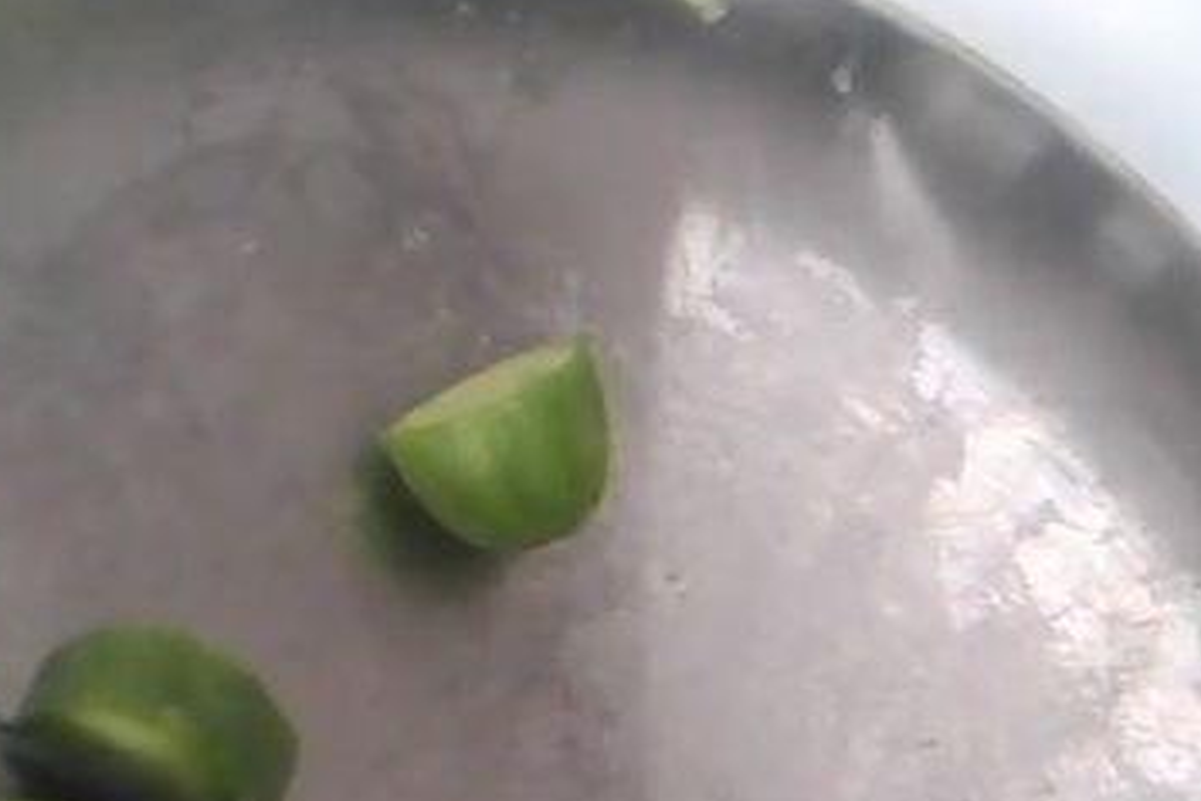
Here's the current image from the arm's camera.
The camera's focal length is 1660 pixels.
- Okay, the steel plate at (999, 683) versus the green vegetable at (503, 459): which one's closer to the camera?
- The green vegetable
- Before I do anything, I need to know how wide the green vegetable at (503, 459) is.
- Approximately 21 mm
